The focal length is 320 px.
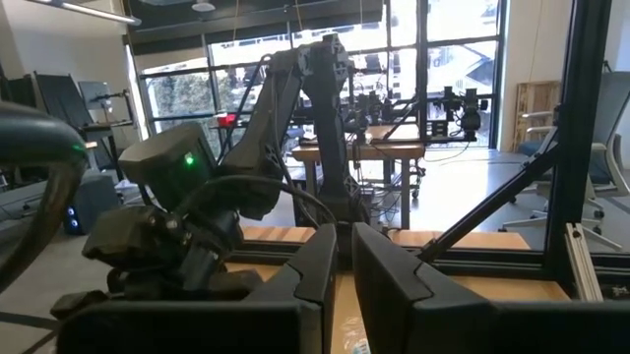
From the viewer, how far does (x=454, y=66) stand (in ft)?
12.558

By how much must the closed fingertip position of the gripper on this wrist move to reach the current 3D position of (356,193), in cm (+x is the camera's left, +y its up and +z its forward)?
(-6.4, -0.6, 48.9)

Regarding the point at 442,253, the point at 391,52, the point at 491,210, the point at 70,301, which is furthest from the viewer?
the point at 391,52

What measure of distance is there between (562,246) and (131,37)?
18.984ft

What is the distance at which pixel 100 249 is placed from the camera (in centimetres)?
22.7

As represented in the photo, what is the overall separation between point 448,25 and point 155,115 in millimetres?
4381

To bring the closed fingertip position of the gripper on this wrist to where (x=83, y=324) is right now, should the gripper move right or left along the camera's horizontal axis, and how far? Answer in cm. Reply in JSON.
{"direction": "left", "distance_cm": 3.6}

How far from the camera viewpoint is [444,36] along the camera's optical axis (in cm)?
377.0

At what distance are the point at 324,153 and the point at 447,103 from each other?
85.68 inches

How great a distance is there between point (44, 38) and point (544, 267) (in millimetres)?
5379

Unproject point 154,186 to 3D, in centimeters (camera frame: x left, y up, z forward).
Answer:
(13.9, -0.5, 27.1)

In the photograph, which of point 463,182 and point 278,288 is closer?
point 278,288

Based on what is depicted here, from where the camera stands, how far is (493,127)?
403.7cm

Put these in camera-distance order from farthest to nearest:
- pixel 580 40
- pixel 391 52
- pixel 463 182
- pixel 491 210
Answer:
pixel 391 52 → pixel 463 182 → pixel 491 210 → pixel 580 40

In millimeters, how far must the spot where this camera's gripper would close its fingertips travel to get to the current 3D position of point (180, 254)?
190

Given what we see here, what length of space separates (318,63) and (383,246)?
1.447 feet

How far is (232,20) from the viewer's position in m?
4.300

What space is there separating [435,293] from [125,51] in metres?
6.082

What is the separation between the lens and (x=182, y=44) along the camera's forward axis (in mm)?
4598

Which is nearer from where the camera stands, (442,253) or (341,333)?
(341,333)

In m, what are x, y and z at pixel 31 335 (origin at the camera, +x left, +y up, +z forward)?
(1.588, -0.866, 1.755)

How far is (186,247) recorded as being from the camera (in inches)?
10.14

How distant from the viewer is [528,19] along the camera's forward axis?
11.784 ft

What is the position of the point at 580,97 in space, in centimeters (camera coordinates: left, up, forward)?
(-37.8, 11.8, 45.2)

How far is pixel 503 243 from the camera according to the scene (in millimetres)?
649

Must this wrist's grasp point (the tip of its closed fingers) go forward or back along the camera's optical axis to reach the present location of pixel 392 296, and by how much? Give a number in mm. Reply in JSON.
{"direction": "back", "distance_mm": 43}

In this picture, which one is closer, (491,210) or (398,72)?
(491,210)
